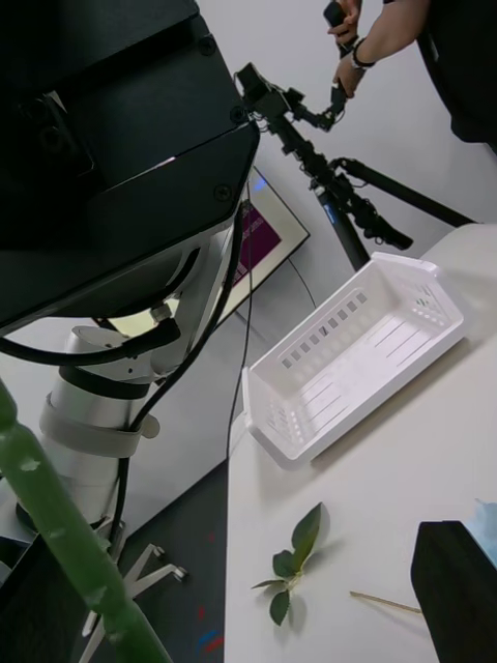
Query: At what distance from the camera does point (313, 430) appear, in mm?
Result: 692 millimetres, roughly.
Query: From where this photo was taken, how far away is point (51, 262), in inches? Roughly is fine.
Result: Around 4 inches.
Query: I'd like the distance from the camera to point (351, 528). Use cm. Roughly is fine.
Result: Estimated at 48 centimetres.
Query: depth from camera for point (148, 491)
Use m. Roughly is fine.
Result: Maybe 2.77 metres.
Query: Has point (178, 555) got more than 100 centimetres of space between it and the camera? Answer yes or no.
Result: yes
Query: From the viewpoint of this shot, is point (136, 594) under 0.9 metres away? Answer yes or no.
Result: no
